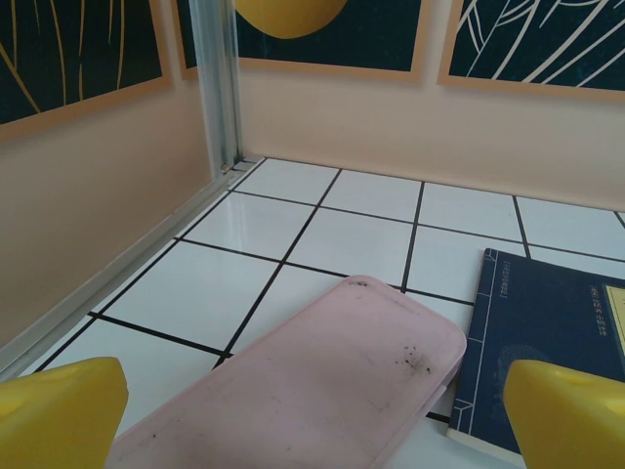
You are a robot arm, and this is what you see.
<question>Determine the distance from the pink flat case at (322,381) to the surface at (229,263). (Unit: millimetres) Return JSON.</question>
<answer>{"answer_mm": 154}</answer>
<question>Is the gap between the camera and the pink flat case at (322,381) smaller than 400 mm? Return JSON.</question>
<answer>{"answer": true}</answer>
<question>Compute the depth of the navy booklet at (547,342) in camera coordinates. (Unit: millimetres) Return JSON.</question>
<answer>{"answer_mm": 239}</answer>
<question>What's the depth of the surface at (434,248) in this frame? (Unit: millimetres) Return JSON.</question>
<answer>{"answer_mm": 341}</answer>
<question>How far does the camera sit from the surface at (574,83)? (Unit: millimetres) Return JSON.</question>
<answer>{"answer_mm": 390}</answer>
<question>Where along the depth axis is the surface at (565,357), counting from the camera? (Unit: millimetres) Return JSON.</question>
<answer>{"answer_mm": 229}</answer>
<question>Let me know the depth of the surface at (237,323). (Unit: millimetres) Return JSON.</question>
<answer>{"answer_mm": 262}</answer>
